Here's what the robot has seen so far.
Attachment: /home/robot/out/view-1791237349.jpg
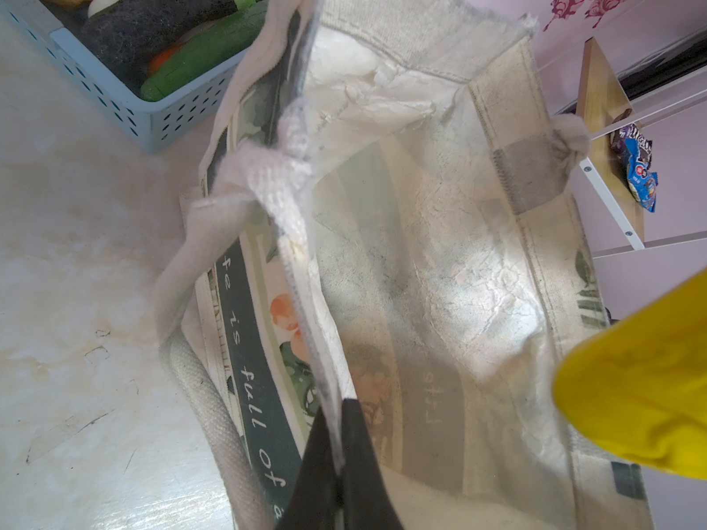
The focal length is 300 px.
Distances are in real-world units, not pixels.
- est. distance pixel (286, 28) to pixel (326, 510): 11 cm
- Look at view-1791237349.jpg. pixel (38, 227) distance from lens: 20 cm
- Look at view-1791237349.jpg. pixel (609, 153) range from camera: 45 cm
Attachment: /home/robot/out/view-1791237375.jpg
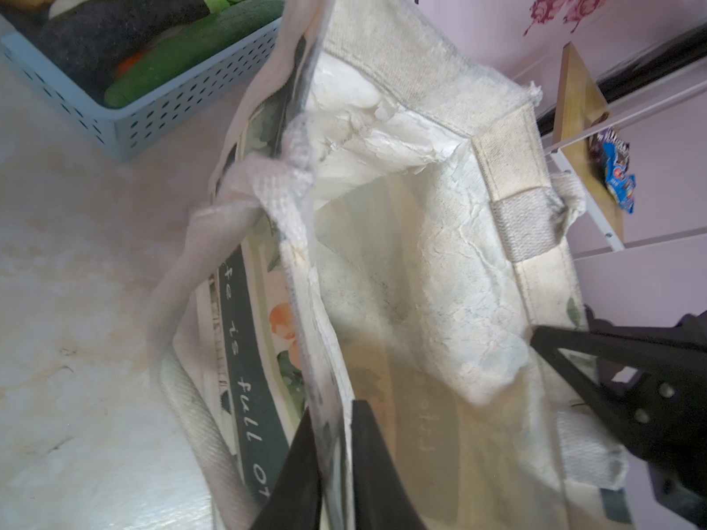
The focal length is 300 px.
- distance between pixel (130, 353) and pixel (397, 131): 25 cm
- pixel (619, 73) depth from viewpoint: 66 cm
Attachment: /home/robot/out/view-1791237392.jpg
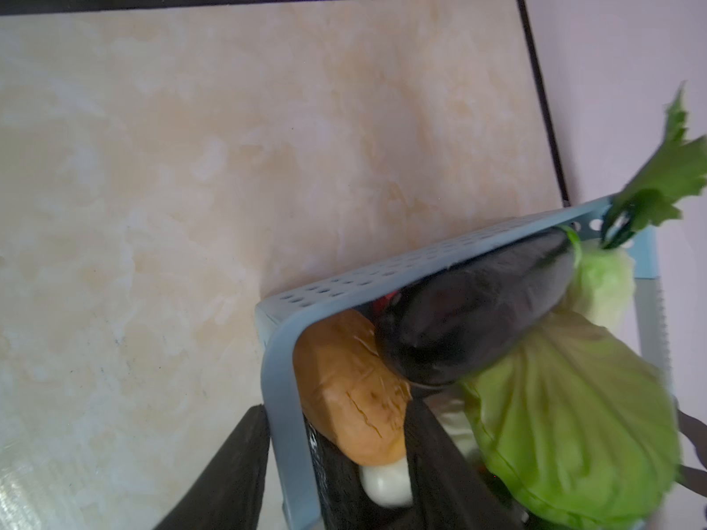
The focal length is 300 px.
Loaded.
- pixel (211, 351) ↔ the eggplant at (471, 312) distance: 14 cm
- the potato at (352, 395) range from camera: 13 cm
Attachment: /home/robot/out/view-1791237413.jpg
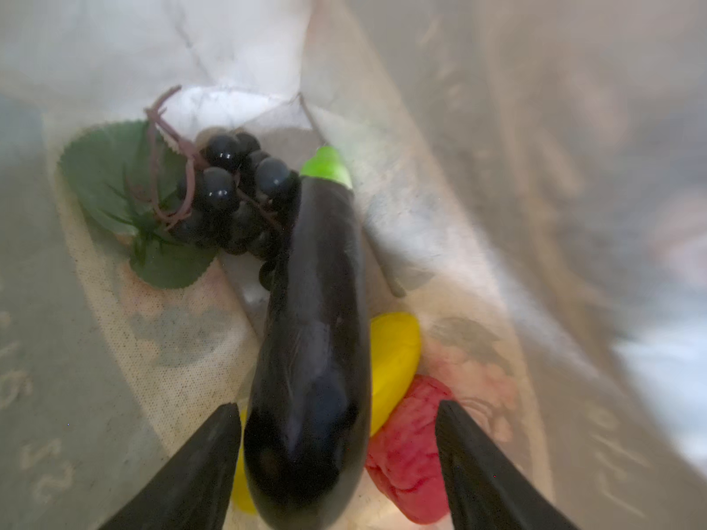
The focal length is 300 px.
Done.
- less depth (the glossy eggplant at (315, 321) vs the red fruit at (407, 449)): the glossy eggplant
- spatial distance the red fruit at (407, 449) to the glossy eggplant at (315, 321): 10 cm
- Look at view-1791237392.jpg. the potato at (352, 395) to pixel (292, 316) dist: 6 cm
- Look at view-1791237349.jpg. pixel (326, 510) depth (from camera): 6 cm
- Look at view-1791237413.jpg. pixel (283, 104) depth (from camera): 18 cm
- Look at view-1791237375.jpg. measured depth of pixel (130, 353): 23 cm
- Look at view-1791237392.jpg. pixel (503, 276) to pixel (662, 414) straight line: 9 cm
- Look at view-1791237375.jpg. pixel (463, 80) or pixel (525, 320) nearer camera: pixel (463, 80)
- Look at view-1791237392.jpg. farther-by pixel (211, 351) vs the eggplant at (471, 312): 4 cm
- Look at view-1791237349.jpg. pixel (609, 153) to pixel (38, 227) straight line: 67 cm
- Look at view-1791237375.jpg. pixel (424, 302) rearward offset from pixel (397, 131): 8 cm
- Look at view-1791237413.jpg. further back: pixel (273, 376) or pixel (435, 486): pixel (435, 486)
